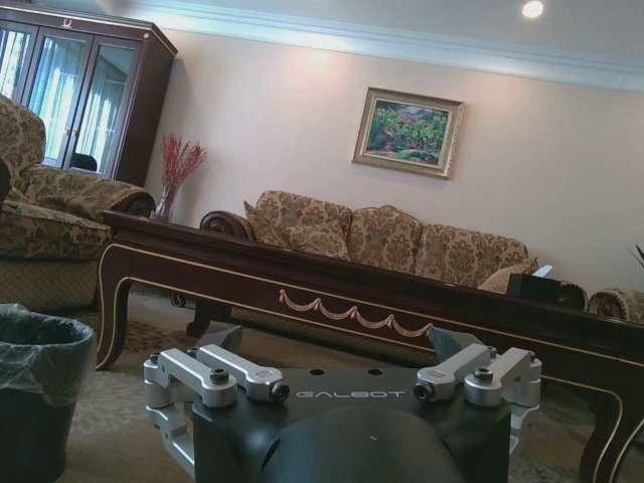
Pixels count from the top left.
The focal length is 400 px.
Comparing the bin located at column 40, row 386 and point column 212, row 63, the more distant object is point column 212, row 63.
Checking point column 313, row 346 against point column 217, row 143, the one with less depth is point column 313, row 346.
Point column 587, row 107 is at a depth of 3.10 metres.
Between point column 137, row 16 and point column 527, row 104, the one that lies farther from the camera is point column 137, row 16.
The camera sees point column 482, row 243 at a depth of 2.83 metres.
